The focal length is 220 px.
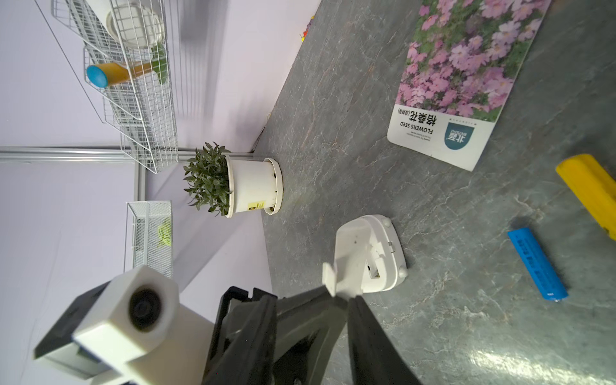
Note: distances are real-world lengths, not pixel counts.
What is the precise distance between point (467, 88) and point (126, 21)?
1.256 ft

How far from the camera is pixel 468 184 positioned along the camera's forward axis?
0.685ft

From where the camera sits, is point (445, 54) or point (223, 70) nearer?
point (445, 54)

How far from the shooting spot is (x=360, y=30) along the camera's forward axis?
325 millimetres

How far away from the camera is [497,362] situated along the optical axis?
19.4cm

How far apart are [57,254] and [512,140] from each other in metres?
0.983

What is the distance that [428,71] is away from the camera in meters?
0.232

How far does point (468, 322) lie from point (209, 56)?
639mm

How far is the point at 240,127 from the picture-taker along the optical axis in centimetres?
76.1

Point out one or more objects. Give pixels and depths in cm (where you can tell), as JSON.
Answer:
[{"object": "blue battery", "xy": [536, 263], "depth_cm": 16.1}, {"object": "thin white cover plate", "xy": [346, 267]}, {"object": "white alarm", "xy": [383, 253], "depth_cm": 26.0}]

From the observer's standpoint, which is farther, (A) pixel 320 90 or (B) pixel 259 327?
(A) pixel 320 90

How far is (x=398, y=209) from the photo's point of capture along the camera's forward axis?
279 millimetres

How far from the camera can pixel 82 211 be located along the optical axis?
25.53 inches

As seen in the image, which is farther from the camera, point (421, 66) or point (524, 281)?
point (421, 66)

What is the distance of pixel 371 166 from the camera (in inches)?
12.53

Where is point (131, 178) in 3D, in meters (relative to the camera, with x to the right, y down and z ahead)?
(-0.602, -0.026, 0.726)

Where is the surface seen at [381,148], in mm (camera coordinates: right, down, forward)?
(99, -50, 299)

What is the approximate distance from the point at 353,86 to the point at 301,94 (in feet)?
0.594
